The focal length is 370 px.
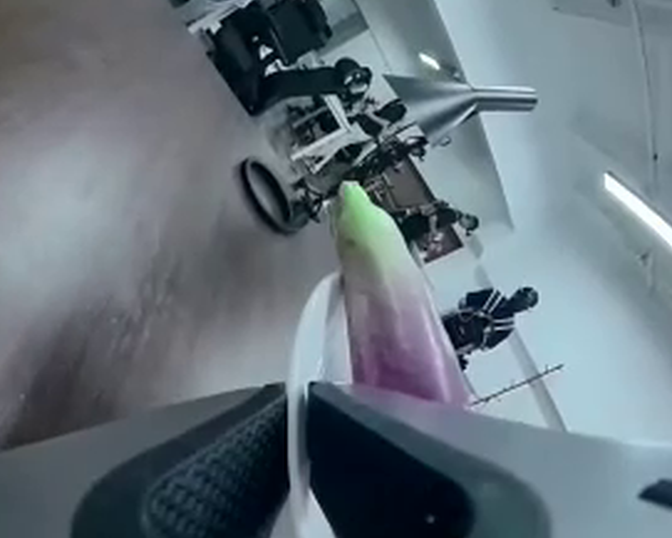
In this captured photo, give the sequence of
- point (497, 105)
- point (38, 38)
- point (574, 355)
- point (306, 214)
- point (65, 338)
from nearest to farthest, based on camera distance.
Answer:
point (65, 338) < point (38, 38) < point (497, 105) < point (306, 214) < point (574, 355)

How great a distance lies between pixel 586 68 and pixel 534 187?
1832 millimetres

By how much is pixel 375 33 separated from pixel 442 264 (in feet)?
10.948

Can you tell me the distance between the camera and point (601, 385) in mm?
3758

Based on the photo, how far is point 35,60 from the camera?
8.94 inches

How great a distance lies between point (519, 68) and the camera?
149.50 inches

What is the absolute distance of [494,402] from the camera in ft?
13.862

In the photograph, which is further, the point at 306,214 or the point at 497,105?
the point at 306,214

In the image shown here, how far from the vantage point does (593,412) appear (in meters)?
3.668

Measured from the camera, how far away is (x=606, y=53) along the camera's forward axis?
3012 millimetres

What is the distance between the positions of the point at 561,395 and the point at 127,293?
474.2 centimetres

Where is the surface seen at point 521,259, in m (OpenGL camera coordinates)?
(2.527, 0.083, -4.931)

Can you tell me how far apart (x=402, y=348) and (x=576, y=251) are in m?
5.482

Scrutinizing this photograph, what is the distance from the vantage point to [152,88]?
405mm

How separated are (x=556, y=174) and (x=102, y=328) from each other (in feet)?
18.954

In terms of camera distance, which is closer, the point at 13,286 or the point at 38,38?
the point at 13,286

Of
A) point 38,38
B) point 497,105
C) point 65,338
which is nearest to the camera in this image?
point 65,338

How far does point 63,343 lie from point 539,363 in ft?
15.967

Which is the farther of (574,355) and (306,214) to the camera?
(574,355)

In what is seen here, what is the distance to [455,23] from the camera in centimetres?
344.8

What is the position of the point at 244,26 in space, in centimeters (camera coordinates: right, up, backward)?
(-69.4, 189.7, -248.2)

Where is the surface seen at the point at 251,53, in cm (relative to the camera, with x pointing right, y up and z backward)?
(-60.5, 159.0, -242.3)

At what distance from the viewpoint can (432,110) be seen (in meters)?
0.569
